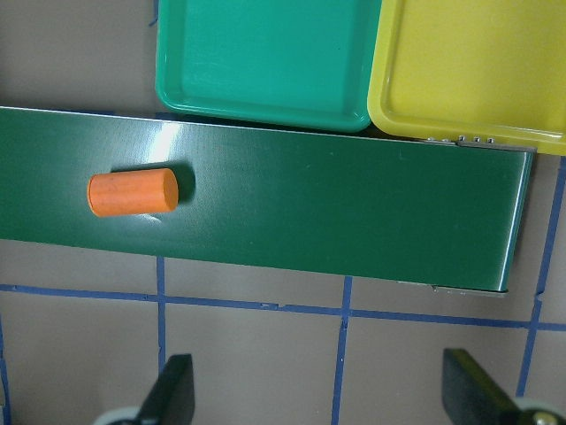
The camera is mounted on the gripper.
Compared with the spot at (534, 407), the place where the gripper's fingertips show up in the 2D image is higher.
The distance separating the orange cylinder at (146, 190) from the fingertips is 31.2 cm.
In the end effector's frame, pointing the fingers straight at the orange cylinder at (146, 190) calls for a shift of 15.4 cm to the left and 5.1 cm up.
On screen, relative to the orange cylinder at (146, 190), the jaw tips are lower.
